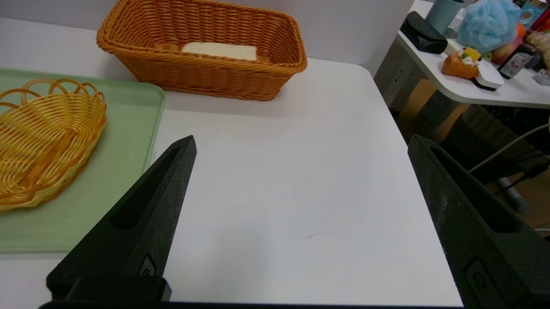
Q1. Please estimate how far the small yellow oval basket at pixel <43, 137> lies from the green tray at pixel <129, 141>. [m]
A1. It comes to 0.09 metres.

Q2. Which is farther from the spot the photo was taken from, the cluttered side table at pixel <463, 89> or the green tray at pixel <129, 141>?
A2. The cluttered side table, I'd say.

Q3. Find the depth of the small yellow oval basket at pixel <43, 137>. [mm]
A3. 332 millimetres, roughly.

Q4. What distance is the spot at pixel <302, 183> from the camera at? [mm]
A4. Somewhere near 381 millimetres.

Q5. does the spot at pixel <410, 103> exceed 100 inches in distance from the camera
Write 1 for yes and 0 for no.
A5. 0

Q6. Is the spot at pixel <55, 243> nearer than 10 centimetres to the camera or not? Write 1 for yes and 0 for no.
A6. 0

